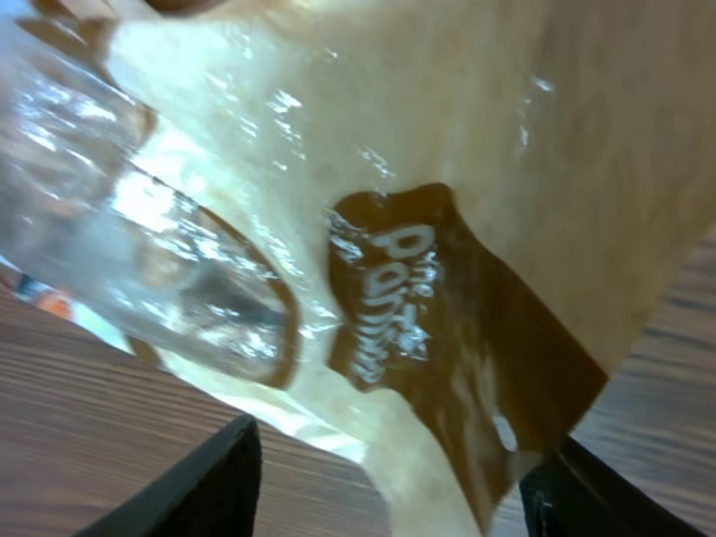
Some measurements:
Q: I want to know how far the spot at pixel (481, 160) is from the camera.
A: About 120 millimetres
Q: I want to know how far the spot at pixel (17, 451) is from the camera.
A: About 245 millimetres
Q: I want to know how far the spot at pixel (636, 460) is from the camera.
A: About 138 millimetres
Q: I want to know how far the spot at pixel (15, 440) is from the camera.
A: About 242 millimetres
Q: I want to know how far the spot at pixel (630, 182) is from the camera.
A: About 111 millimetres
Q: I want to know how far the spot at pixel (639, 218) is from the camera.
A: About 113 millimetres
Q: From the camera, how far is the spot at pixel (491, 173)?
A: About 120 millimetres
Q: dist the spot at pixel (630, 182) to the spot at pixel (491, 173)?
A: About 33 millimetres
